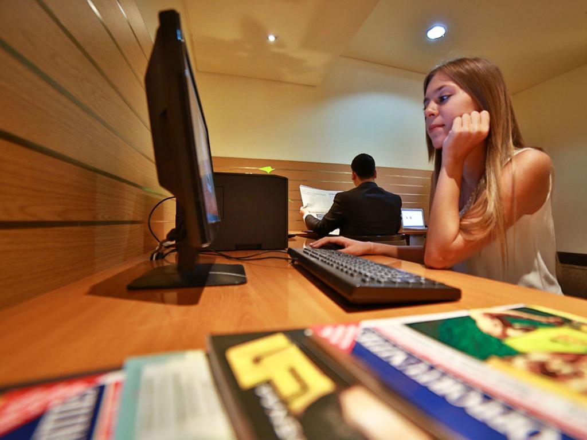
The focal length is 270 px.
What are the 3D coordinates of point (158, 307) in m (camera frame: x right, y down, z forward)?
(-0.20, 0.13, 0.40)

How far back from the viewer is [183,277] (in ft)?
1.88

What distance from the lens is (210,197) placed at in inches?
27.1

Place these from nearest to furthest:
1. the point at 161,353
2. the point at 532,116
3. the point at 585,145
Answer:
the point at 161,353 < the point at 585,145 < the point at 532,116

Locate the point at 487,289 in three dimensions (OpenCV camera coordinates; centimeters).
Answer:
(39, 14, 54)

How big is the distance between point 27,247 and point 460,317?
669 mm

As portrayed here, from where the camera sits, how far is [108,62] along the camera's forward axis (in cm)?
77

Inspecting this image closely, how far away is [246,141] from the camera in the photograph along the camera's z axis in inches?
111

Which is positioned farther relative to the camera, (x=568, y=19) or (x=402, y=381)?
(x=568, y=19)

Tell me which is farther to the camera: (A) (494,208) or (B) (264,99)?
(B) (264,99)

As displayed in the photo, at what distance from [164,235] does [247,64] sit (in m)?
1.95

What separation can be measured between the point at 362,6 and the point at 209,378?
2350 mm

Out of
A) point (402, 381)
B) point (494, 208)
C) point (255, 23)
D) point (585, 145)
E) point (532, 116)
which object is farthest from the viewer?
point (532, 116)

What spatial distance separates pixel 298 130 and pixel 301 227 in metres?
1.07

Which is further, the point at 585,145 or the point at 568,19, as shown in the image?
the point at 585,145

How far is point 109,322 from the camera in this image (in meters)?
0.34

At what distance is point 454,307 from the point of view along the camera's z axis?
418 millimetres

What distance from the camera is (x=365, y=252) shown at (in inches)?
42.1

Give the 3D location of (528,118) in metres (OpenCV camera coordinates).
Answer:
(3.23, -1.39, 3.72)

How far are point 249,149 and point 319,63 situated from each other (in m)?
1.06

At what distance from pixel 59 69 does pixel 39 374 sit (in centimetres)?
58

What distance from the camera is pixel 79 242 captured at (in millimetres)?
592

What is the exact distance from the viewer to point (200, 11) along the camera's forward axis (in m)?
1.93
